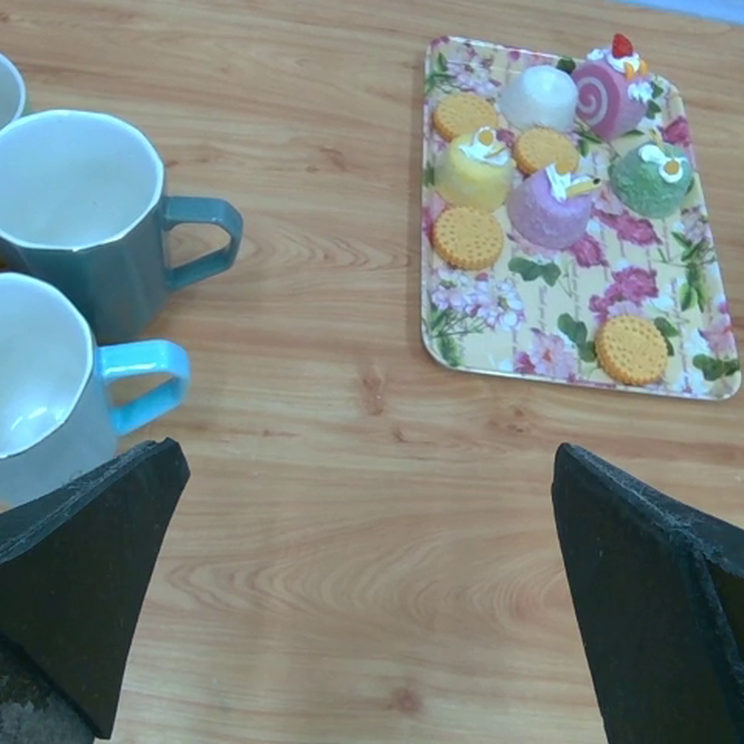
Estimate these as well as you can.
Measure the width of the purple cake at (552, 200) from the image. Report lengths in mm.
52 mm.

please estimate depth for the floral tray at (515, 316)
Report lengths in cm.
43.8 cm.

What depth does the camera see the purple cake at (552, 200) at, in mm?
445 mm.

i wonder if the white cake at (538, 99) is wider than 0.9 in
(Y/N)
Y.

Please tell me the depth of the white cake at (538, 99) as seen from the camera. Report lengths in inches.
19.5 in.

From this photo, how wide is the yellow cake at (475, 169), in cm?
5.0 cm.

